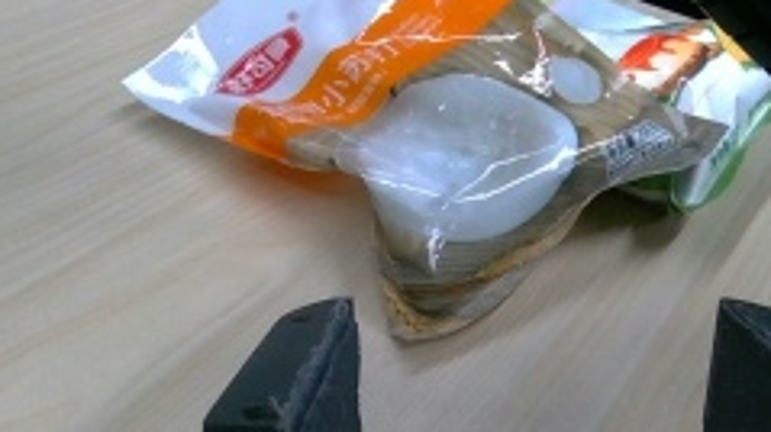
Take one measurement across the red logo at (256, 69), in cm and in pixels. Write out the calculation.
Actual span ≈ 4.1 cm
Edges: (232, 94), (296, 30)
Apparent span = sqrt((296 - 232)^2 + (94 - 30)^2) = 91 px
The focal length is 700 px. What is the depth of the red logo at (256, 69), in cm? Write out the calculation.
Depth = focal length * actual span / apparent span = 700 * 4.1 / 91 = 31.5 cm
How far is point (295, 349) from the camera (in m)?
0.088
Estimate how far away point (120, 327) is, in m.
0.230
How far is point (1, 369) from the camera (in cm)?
21.5
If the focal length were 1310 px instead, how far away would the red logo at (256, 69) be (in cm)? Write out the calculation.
Depth = focal length * actual span / apparent span = 1310 * 4.1 / 91 = 59.0 cm
